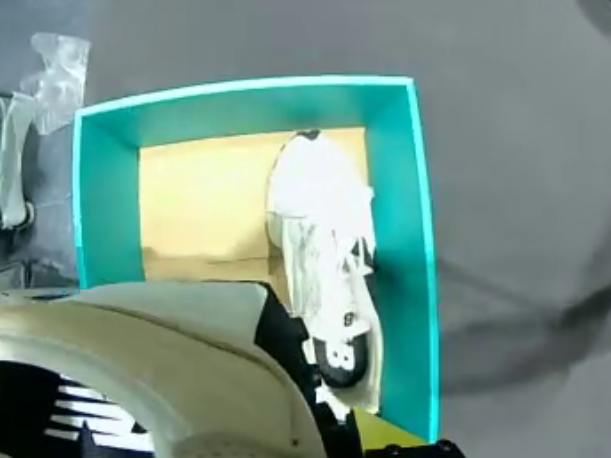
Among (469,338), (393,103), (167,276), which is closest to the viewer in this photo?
(393,103)

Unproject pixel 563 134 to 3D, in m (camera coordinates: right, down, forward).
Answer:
(0.399, -0.164, 0.479)

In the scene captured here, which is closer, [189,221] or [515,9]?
[189,221]

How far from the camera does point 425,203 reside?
301 millimetres

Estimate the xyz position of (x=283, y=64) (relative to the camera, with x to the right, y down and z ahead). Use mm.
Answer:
(-30, -205, 438)

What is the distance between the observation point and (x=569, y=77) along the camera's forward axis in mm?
487

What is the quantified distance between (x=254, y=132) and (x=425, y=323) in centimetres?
27.5

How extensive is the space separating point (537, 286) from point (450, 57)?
1.146 feet

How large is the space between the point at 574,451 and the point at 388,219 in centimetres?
57.8

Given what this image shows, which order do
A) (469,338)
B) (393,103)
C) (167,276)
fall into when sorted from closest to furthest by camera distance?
1. (393,103)
2. (167,276)
3. (469,338)

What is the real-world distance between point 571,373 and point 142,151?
0.699 metres

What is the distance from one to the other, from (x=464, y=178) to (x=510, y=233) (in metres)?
0.102

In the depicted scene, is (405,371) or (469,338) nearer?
(405,371)

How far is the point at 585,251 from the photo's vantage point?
473 mm

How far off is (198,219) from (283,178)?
0.383 ft

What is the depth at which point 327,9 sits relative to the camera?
1.468 ft

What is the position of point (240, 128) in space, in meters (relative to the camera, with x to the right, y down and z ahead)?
(-0.072, -0.111, 0.401)

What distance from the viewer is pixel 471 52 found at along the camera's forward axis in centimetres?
46.7

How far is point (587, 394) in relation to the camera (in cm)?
46.6

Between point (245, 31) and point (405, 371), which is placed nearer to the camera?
point (405, 371)

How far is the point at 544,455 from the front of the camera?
0.455 metres

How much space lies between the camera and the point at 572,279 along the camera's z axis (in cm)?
46.9

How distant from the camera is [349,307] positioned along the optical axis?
33.7 centimetres
